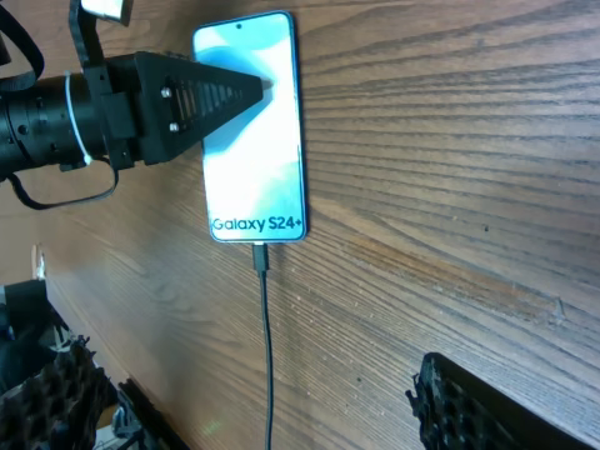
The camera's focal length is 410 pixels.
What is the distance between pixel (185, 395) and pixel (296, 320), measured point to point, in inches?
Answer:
Approximately 9.6 in
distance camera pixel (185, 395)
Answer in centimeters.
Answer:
Approximately 47.8 cm
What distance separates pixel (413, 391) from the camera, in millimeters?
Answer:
Approximately 261 mm
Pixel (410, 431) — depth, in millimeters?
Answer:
Approximately 268 mm
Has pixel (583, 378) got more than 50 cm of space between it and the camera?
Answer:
Nope
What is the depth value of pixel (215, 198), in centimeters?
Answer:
Approximately 31.6 cm
